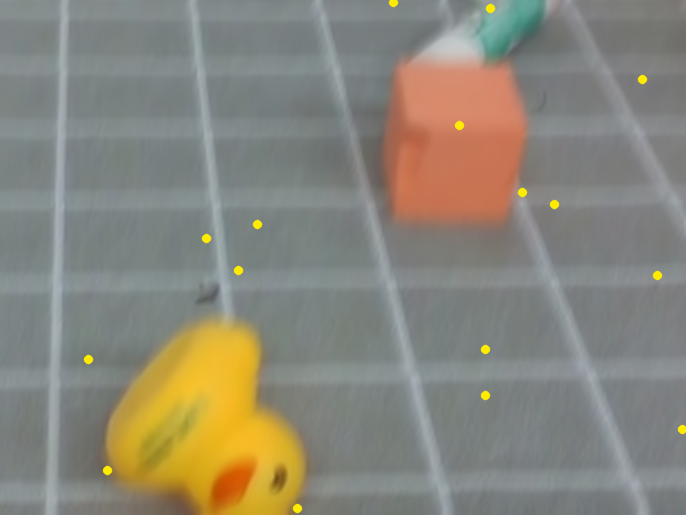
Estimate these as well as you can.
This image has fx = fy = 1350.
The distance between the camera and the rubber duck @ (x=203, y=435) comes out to 0.32 m.
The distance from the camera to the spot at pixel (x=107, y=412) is 0.36 m.
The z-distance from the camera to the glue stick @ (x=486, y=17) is 0.50 m.
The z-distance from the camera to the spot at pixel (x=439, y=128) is 0.42 m.
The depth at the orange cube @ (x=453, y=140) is 0.42 m.
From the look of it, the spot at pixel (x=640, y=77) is 0.51 m from the camera.
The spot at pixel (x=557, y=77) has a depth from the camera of 0.51 m.
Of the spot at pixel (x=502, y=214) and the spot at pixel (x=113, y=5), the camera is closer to the spot at pixel (x=502, y=214).
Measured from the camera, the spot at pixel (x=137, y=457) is 0.33 m away.
